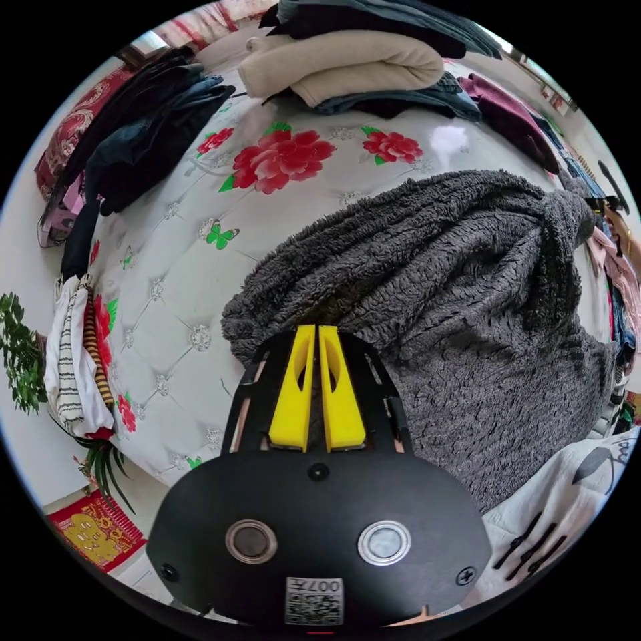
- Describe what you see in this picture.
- A black gripper with yellow fingers is over a white, flower-patterned surface with a rumpled fuzzy dark gray cloth on it, surrounded by piles of folded clothes and other fabric items.
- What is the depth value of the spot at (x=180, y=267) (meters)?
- 0.224 metres
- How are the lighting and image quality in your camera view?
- The scene is brightly lit and mostly clear, with strong fisheye distortion and black corners around the round view.
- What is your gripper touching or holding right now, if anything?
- Possibly touching the fuzzy dark gray fabric
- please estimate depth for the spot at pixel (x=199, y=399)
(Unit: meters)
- 0.216 metres
